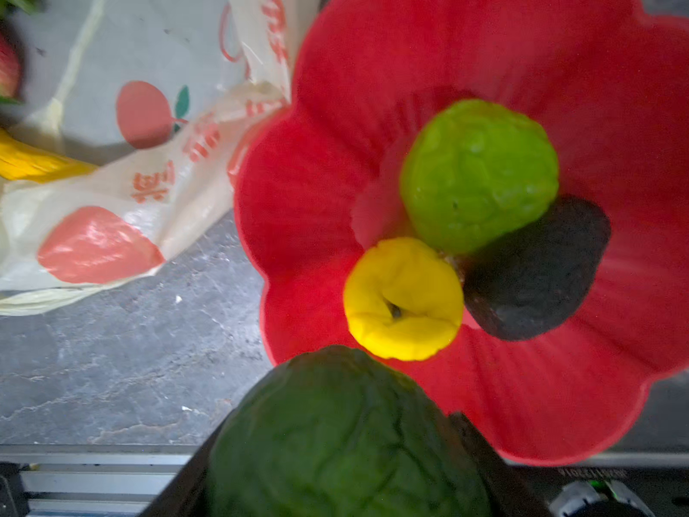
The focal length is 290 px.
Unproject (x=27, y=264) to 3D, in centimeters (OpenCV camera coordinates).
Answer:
(-16.7, 0.3, 15.5)

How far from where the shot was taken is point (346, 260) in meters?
0.201

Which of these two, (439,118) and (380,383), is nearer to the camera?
(380,383)

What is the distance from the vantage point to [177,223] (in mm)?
160

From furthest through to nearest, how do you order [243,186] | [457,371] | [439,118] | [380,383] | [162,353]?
1. [162,353]
2. [457,371]
3. [243,186]
4. [439,118]
5. [380,383]

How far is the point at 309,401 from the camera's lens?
6.7 centimetres

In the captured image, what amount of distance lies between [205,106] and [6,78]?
13.5 centimetres

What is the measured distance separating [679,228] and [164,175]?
0.866 ft

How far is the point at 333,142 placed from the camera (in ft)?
0.567

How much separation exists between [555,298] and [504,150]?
7.5 cm

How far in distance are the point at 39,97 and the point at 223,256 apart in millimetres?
173

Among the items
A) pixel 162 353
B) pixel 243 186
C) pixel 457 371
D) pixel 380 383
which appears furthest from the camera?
pixel 162 353

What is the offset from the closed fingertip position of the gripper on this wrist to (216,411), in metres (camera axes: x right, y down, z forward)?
(-0.109, 0.070, 0.152)

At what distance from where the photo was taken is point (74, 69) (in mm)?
211

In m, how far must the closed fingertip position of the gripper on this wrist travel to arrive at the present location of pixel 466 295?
0.108

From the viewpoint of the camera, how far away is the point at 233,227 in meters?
0.216

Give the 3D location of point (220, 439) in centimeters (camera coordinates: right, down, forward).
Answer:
(-3.0, 4.1, 7.0)

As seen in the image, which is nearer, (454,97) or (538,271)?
(538,271)

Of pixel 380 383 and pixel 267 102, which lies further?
pixel 267 102

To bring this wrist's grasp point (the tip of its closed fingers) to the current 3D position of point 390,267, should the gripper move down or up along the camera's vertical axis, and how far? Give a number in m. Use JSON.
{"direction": "up", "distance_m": 0.046}

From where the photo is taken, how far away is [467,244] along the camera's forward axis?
0.479 ft

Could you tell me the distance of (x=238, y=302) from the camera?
22.6 centimetres

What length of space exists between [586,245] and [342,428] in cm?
15.0

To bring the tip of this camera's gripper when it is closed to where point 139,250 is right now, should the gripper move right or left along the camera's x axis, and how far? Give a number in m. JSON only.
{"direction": "left", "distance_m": 0.112}

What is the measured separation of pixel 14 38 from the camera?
0.698 feet

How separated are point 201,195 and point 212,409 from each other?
0.177m

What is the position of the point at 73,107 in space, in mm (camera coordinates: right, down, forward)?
(-197, -104, 215)
